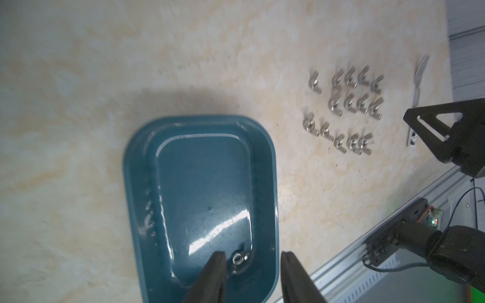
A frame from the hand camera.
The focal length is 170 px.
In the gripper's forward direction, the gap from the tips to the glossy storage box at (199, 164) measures 15.0 cm.
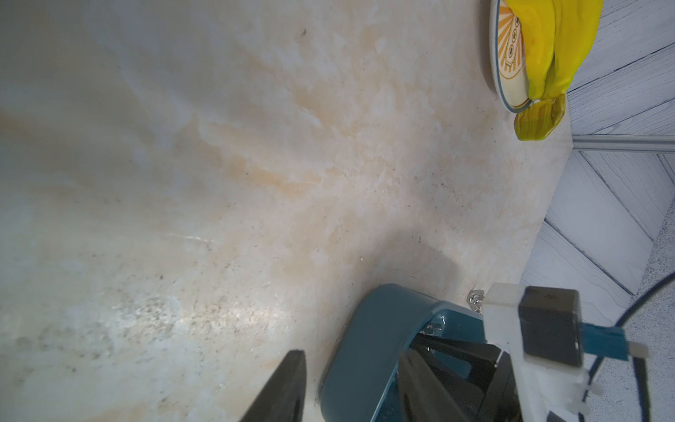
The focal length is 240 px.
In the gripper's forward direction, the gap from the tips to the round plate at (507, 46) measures 25.7 cm.
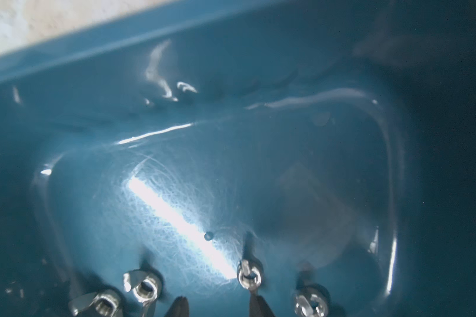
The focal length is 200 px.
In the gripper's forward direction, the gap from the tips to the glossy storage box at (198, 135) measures 5.1 cm.
